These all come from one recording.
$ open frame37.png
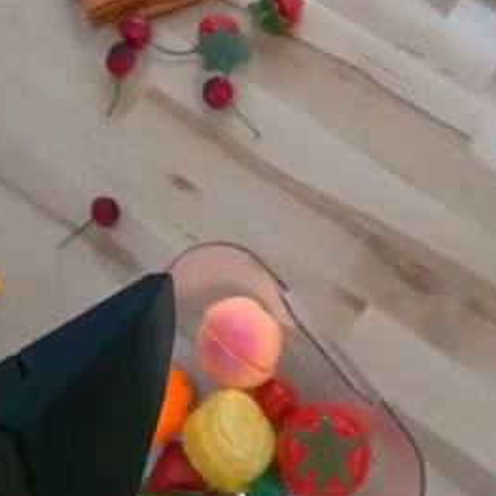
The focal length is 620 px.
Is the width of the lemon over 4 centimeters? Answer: Yes
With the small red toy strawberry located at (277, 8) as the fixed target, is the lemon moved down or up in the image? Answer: Up
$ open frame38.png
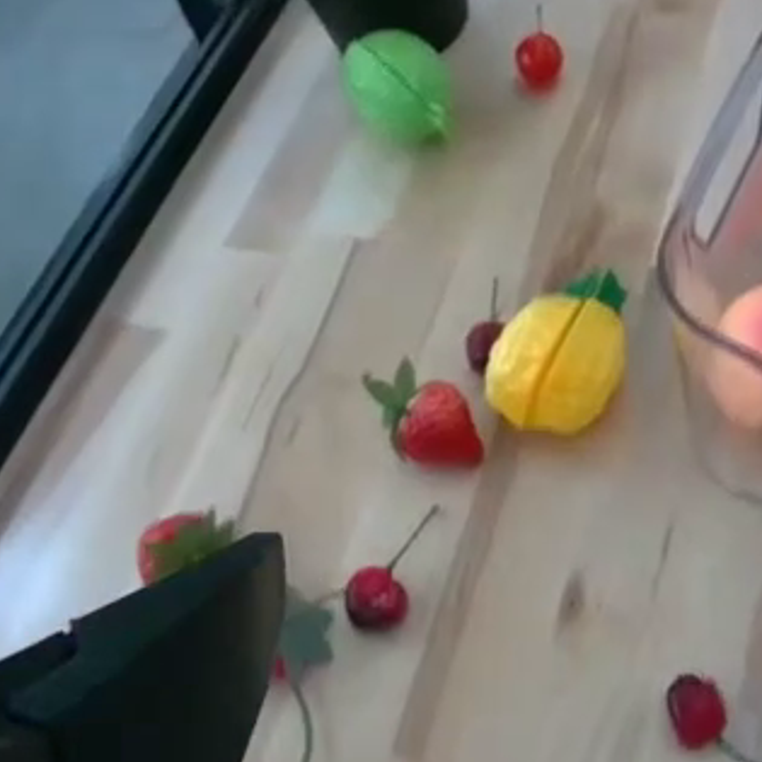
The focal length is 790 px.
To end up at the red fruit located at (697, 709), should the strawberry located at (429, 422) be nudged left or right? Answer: Right
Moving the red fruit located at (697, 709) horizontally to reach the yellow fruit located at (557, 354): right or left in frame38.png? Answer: Left
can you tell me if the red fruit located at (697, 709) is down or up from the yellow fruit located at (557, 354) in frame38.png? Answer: Down
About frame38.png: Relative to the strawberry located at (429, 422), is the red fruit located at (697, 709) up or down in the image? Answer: Down
